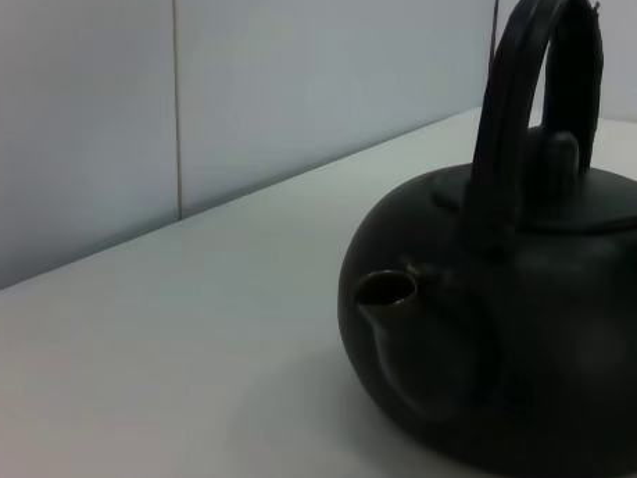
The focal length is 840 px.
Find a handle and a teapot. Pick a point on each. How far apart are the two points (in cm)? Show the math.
Handle: pixel (555, 14), depth ≈ 26.7 cm
Teapot: pixel (515, 289), depth ≈ 24.9 cm
Gap across the image ≈ 8.6 cm
Depth gap = 26.7 - 24.9 = 1.8 cm
Distance = sqrt(gap across the image^2 + depth gap^2) = sqrt(8.6^2 + 1.8^2) = 8.8 cm
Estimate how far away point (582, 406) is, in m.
0.247
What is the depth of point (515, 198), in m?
0.255
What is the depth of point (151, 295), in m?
0.421
